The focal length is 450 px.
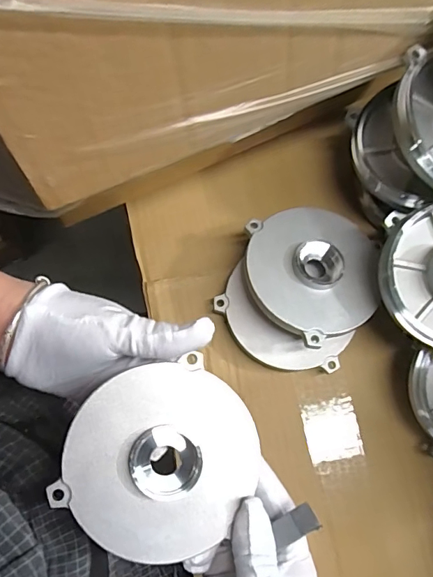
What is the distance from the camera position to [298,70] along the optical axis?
317mm

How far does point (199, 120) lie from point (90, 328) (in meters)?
0.16

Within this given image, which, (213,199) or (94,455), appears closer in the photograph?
(94,455)

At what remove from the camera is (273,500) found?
0.852ft

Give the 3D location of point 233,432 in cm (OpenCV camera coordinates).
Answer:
(1.0, 8.9, 26.3)

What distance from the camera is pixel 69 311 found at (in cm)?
25.2

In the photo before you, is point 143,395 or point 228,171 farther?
point 228,171

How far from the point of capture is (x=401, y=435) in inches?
14.56

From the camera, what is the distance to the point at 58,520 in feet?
0.84

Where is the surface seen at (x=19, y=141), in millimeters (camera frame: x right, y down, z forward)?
(-112, -81, 268)

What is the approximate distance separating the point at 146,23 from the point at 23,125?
0.09 meters

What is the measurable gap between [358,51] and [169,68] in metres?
0.14

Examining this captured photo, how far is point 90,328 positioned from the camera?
0.809 feet

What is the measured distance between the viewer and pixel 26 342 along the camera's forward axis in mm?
255

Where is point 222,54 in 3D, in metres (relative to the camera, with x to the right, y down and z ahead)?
(0.003, -0.135, 0.286)

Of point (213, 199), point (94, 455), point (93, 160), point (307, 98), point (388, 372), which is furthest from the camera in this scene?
point (213, 199)

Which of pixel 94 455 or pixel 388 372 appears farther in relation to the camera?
pixel 388 372

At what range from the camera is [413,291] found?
13.32 inches

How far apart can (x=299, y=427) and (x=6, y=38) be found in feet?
1.04

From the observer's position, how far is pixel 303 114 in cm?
44.7

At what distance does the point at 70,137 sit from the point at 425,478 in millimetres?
368

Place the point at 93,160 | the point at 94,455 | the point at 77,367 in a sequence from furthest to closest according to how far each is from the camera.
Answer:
1. the point at 93,160
2. the point at 77,367
3. the point at 94,455

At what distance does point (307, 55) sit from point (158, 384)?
23.3 centimetres
